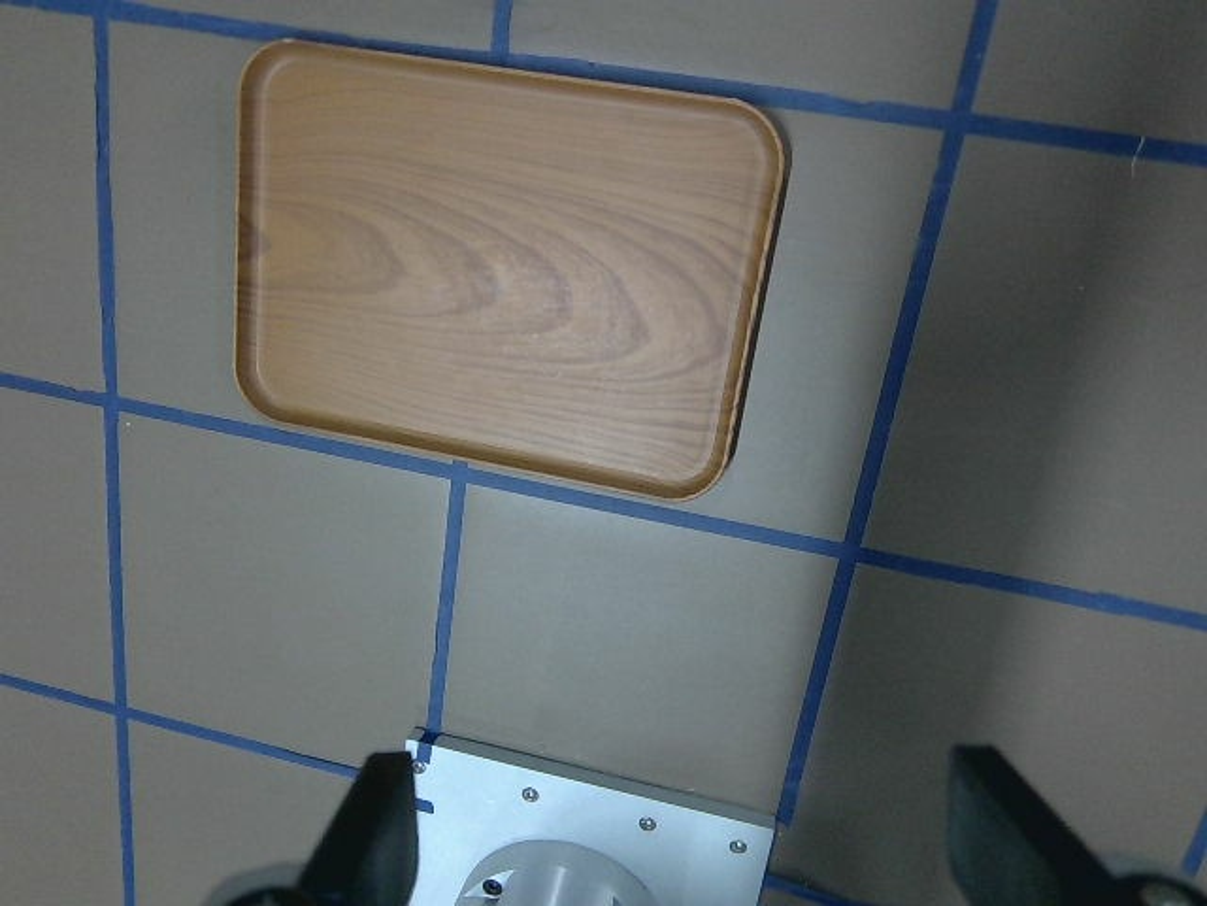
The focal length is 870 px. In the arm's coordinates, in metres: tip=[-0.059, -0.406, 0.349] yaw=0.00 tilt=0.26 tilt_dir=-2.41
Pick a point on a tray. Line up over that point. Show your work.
Tray: pixel (504, 265)
Going straight down, the gripper lands at: (750, 390)
Error right in the picture ≈ -0.141 m
Error up in the picture ≈ 0.069 m
Picture right, in the arm's axes = (cos(yaw), sin(yaw)) = (cos(0.00), sin(0.00)) = (1.000, 0.000)
Picture up, in the arm's axes = (-sin(yaw), cos(yaw)) = (0.000, 1.000)
Move = error right × picture right + error up × picture up = -0.141 × (1.000, 0.000) + 0.069 × (0.000, 1.000) = (-0.141, 0.069) m
New position = tip + move = (-0.059, -0.406) + (-0.141, 0.069) = (-0.200, -0.337) m
Length of the move = √((-0.141)² + 0.069²) = 0.157 m
Already lined up (within 0.02 m)? 0.157 ≥ 0.02, so no
